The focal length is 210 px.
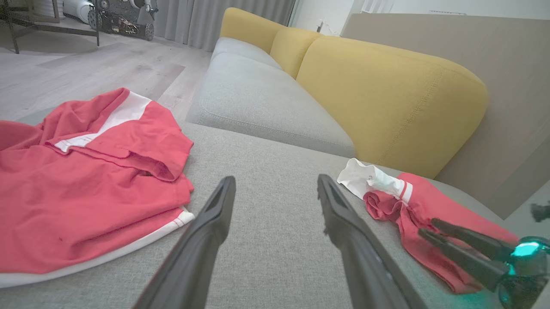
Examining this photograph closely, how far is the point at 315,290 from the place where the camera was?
0.196 metres

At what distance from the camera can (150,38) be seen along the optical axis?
8.526 feet

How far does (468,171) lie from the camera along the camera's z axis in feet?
2.322

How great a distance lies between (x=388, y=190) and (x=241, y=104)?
472 millimetres

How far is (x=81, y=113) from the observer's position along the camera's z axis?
26.1 cm

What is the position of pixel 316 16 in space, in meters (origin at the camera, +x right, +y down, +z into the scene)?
(0.436, -1.588, 2.208)

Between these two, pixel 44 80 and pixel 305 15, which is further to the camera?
pixel 305 15

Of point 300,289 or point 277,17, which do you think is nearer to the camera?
point 300,289

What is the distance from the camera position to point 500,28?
2.204 feet

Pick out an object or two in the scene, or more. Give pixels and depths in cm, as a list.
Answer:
- floor [85, 69]: 131.1 cm
- back cushions [386, 94]: 70.4 cm

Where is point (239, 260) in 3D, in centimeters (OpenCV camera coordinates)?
(-3.3, 9.1, 19.7)

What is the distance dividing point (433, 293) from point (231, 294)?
23.2 cm

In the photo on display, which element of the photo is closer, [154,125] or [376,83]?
[154,125]

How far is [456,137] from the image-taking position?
675 mm

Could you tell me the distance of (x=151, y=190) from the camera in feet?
0.687

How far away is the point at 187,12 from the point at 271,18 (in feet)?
4.000

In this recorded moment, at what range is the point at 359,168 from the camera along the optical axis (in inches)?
13.16

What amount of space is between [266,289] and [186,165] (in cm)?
18.5
